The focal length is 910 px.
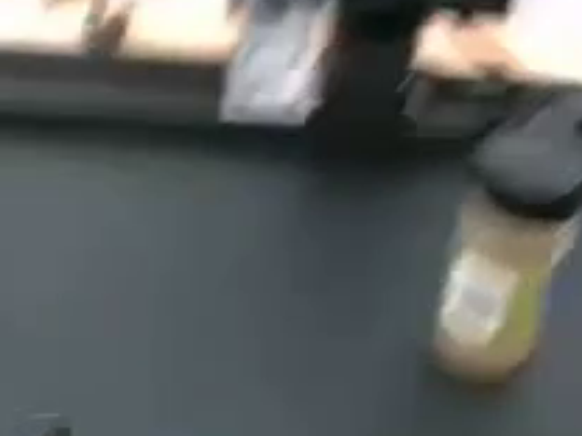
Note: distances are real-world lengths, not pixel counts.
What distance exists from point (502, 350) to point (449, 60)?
25.7cm

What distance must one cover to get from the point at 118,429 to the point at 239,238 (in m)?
0.136

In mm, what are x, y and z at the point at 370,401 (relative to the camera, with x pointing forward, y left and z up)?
(391, -35, -80)

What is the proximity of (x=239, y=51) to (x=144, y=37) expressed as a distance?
7.4 centimetres

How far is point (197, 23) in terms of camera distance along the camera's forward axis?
2.083 ft

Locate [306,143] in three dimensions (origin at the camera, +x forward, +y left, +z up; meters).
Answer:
(0.540, -0.009, 0.042)

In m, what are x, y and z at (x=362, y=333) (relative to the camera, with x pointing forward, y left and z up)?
(0.424, -0.034, -0.055)

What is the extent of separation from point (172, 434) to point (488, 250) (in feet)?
0.495

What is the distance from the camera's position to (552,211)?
0.355 meters

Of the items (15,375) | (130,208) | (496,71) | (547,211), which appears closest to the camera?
(547,211)

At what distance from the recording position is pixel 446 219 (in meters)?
0.497

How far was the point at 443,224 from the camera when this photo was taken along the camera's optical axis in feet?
1.615

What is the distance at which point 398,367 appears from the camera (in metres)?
0.407

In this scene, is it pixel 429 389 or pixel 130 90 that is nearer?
pixel 429 389

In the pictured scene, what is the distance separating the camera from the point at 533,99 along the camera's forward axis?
56.4cm

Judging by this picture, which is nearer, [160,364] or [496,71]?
[160,364]

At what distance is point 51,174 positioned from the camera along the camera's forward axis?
19.84 inches

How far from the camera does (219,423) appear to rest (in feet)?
1.232

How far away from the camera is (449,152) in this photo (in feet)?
1.781

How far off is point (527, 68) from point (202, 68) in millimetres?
208

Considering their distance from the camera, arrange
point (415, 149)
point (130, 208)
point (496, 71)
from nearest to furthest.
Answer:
1. point (130, 208)
2. point (415, 149)
3. point (496, 71)

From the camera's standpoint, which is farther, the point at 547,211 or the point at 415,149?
the point at 415,149

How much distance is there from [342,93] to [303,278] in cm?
12.8
